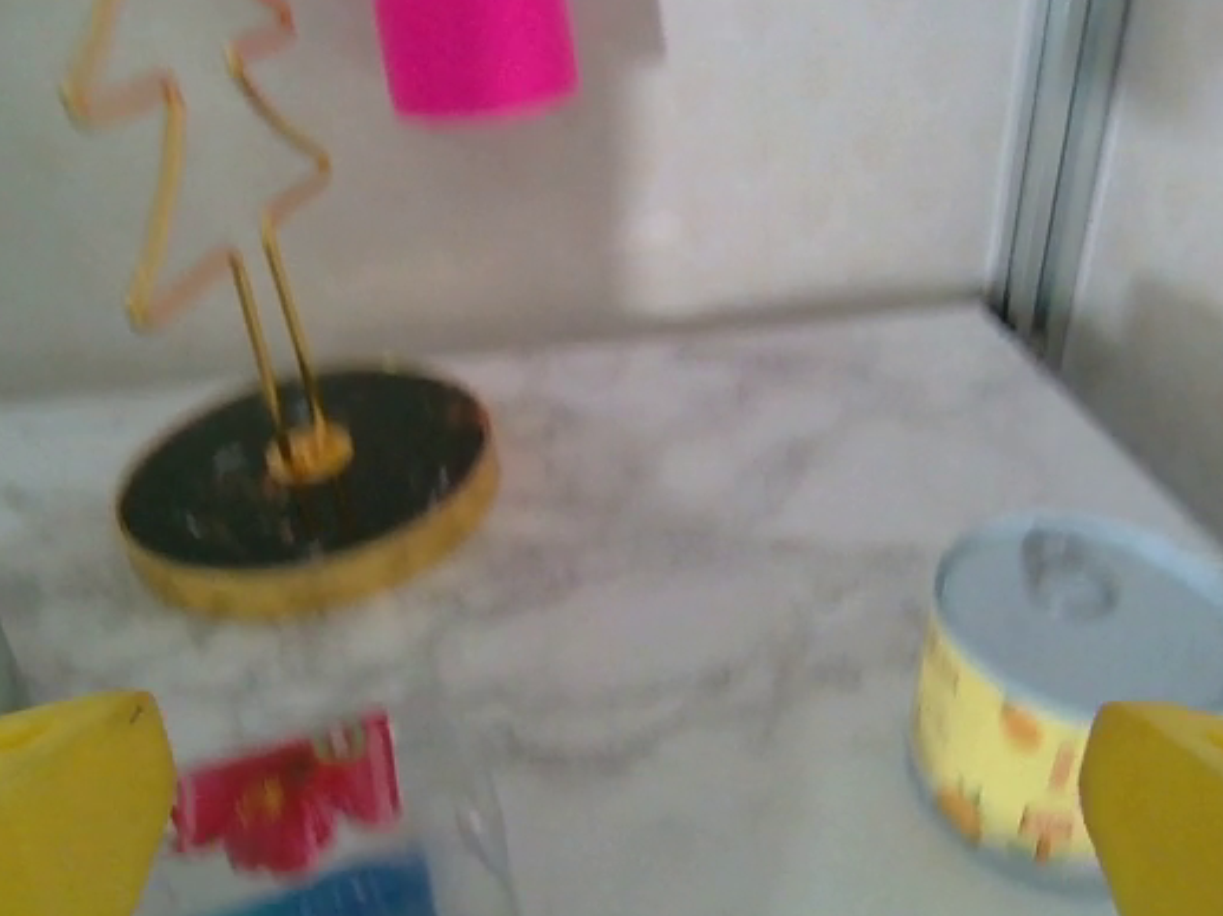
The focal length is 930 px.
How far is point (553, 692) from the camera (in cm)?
29.9
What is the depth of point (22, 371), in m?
0.492
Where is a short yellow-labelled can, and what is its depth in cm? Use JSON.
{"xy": [1075, 699], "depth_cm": 21.1}
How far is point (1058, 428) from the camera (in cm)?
40.9
